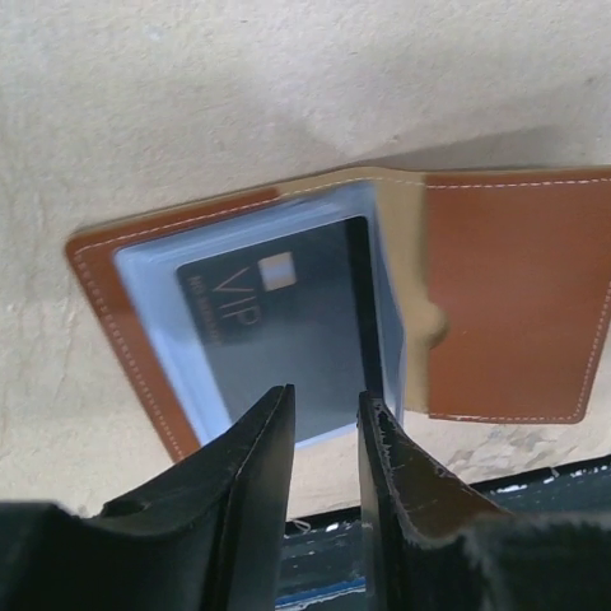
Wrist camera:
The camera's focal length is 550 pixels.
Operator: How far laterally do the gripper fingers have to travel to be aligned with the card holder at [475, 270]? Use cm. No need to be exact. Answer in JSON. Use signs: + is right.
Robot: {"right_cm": 4}
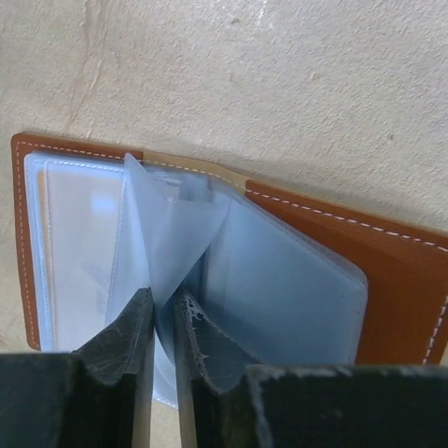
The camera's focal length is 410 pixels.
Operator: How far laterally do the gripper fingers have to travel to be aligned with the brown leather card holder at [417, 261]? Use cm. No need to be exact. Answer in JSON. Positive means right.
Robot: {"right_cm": 7}
